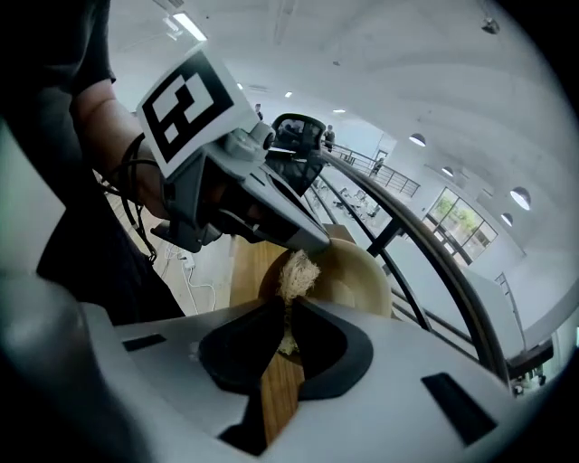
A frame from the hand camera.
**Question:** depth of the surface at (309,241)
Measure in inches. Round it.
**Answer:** 5 in.

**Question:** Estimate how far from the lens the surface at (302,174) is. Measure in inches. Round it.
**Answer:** 33 in.

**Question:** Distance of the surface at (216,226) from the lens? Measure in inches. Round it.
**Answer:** 5 in.

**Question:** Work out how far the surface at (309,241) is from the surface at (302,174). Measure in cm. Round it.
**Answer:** 80 cm.

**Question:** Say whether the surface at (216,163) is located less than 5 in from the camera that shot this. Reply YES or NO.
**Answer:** YES.

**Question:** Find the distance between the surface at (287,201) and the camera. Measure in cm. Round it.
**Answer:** 11 cm.

